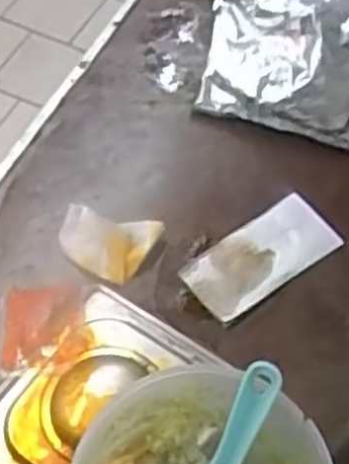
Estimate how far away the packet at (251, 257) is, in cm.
69.9
